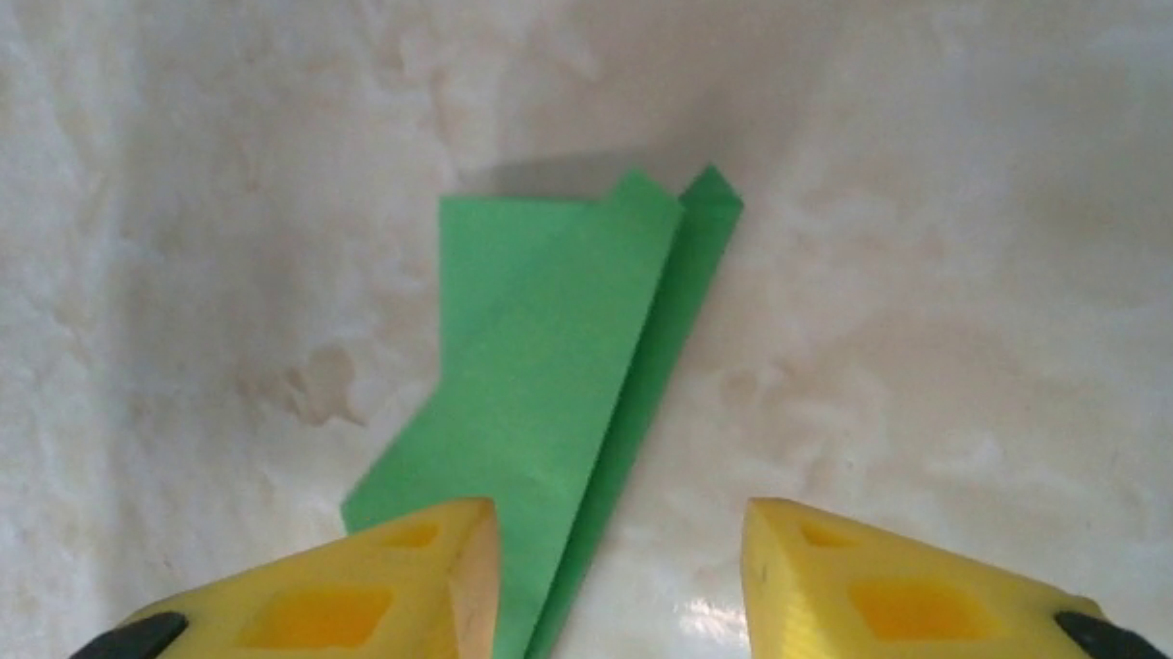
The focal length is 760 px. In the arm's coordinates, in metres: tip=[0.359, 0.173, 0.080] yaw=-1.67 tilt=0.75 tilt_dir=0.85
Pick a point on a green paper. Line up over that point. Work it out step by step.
Green paper: at (546, 397)
Spot straight below the gripper: (833, 418)
Gap right in the picture ≈ -0.065 m
Gap up in the picture ≈ -0.002 m
Picture right, in the arm's axes = (cos(yaw), sin(yaw)) = (cos(-1.67), sin(-1.67)) = (-0.099, -0.995)
Picture up, in the arm's axes = (-sin(yaw), cos(yaw)) = (0.995, -0.099)
Move = gap right × picture right + gap up × picture up = -0.065 × (-0.099, -0.995) + (-0.002) × (0.995, -0.099) = (0.004, 0.065) m
Target = tip + move = (0.359, 0.173) + (0.004, 0.065) = (0.363, 0.238) m
Length of the move = √(0.004² + 0.065²) = 0.065 m
Already lined up (within 0.02 m)? 0.065 ≥ 0.02, so no
